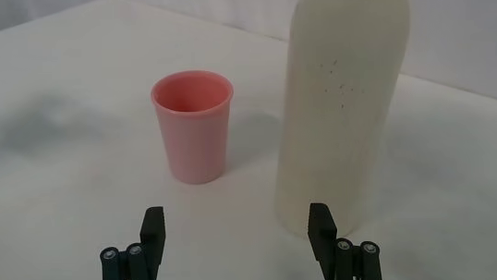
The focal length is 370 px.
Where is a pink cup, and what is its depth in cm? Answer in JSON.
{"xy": [193, 126], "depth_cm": 28.1}
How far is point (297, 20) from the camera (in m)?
0.205
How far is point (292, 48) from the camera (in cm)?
21.7
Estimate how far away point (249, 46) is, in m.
0.570
